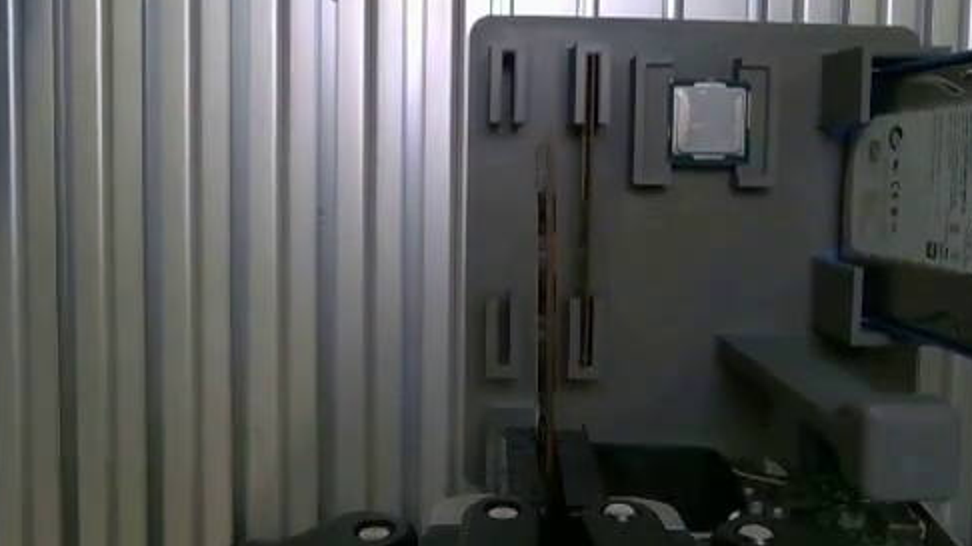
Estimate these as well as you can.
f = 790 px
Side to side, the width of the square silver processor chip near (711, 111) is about 3.3 cm.
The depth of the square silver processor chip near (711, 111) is 34.5 cm.
